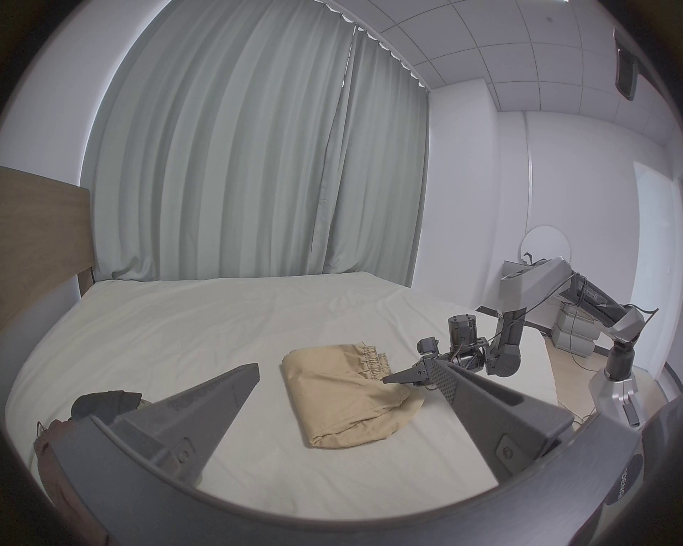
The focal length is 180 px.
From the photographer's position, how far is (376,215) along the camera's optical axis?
165.2 centimetres

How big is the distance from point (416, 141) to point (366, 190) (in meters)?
1.05

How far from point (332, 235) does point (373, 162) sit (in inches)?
29.70

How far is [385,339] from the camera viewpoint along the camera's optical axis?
0.59 meters

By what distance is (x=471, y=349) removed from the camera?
0.998ft

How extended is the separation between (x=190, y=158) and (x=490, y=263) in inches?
118.70

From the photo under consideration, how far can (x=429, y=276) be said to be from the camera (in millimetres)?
2035

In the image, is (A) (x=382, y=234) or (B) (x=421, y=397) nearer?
(B) (x=421, y=397)

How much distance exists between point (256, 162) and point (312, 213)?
511mm

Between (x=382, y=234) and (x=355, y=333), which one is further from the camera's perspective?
(x=382, y=234)

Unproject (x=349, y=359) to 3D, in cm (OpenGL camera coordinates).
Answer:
(2.1, -20.5, -41.8)

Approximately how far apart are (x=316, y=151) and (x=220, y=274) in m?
1.05

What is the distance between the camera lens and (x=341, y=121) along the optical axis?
1132 mm

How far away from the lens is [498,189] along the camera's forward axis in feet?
5.47

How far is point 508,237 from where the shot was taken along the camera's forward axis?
5.888ft

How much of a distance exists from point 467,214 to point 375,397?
2.07 m

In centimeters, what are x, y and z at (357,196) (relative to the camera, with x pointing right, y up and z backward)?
(13.3, 63.5, -144.3)

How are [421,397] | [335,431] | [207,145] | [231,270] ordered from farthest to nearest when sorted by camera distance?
[231,270] > [207,145] > [421,397] > [335,431]

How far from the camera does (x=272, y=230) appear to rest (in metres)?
1.11

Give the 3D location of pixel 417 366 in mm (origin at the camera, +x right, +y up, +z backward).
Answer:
(133, -160, -285)

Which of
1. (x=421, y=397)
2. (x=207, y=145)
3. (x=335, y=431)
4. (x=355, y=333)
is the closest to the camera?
(x=335, y=431)

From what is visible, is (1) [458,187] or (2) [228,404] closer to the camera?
(2) [228,404]

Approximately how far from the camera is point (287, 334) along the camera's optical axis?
1.791 ft
